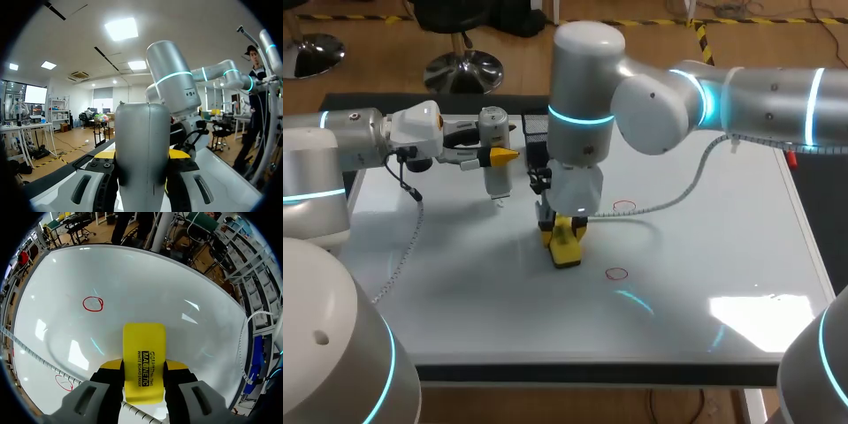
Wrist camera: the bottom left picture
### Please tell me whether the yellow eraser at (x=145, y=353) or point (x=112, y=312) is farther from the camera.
point (x=112, y=312)

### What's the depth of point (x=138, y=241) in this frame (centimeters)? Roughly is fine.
That's 77 cm.

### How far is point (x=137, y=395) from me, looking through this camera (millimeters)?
About 83 mm.

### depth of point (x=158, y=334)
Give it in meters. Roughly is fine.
0.10 m from the camera.

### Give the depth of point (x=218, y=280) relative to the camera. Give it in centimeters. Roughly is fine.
The camera is 114 cm from point (x=218, y=280).

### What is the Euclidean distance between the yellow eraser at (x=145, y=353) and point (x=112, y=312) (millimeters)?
Roughly 77 mm in a straight line.

